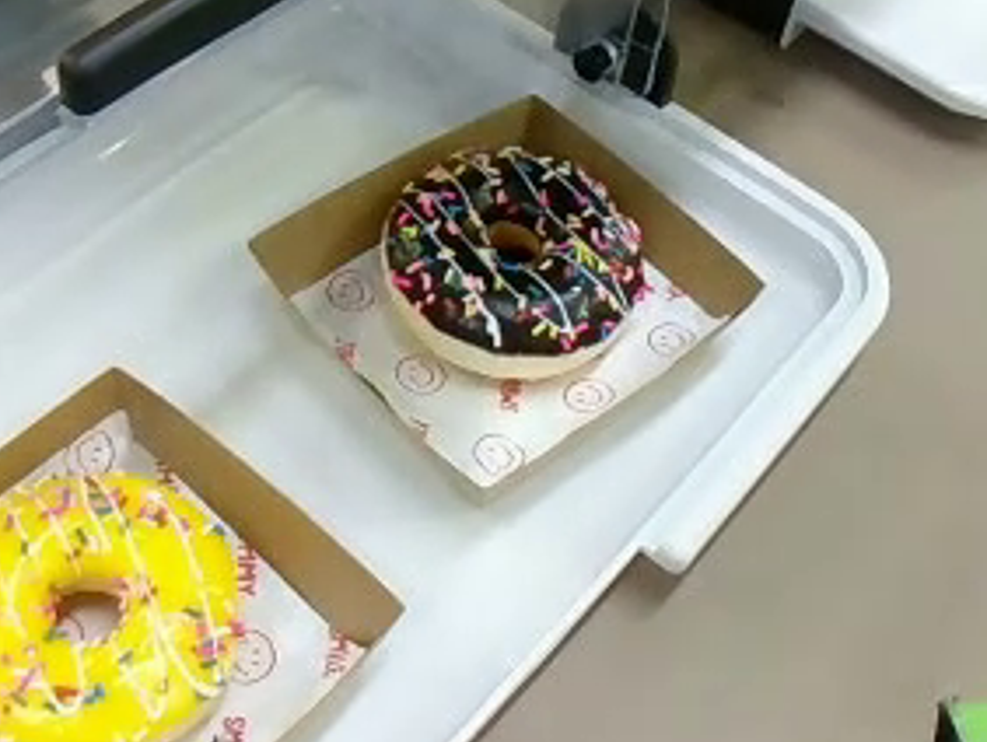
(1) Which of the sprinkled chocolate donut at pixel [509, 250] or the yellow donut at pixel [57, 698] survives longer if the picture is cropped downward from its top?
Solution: the yellow donut
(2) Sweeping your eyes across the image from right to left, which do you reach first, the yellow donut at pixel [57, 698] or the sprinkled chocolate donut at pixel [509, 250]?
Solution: the sprinkled chocolate donut
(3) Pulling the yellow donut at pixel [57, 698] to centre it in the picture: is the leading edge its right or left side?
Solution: right
